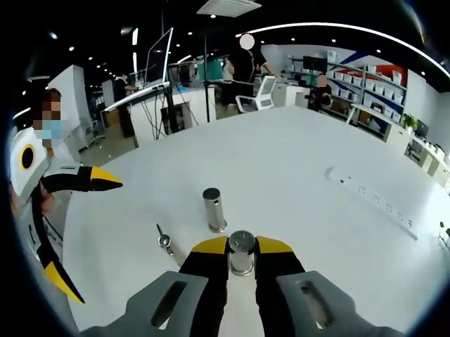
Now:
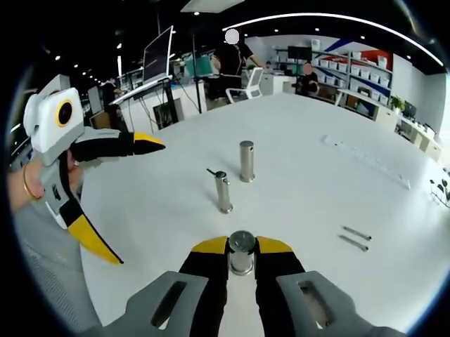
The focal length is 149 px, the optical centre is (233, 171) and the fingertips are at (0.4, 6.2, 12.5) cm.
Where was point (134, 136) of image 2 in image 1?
[91, 173]
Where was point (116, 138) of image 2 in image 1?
[75, 174]
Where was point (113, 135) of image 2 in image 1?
[73, 171]
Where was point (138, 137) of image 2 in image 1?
[95, 175]
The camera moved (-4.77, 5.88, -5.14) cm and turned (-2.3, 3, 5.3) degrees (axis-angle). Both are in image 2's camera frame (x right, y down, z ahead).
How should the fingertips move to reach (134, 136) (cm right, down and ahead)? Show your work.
Same point in image 1: (91, 173)
Lens distortion: too large to triangulate
Depth ≈ 15.8 cm
Right of the camera ≈ -12.8 cm
Down from the camera ≈ -4.5 cm
Offset = (right, down, depth) - fingertips = (-12.8, -4.5, 15.8) - (0.4, 6.2, 12.5) = (-13.2, -10.7, 3.3) cm
If I closed now, would that point be between the fingertips? no
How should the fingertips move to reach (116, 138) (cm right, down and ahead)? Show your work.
Same point in image 1: (75, 174)
Lens distortion: too large to triangulate
Depth ≈ 14.0 cm
Right of the camera ≈ -14.7 cm
Down from the camera ≈ -4.1 cm
Offset = (right, down, depth) - fingertips = (-14.7, -4.1, 14.0) - (0.4, 6.2, 12.5) = (-15.1, -10.3, 1.5) cm
If I closed now, would that point be between the fingertips? no
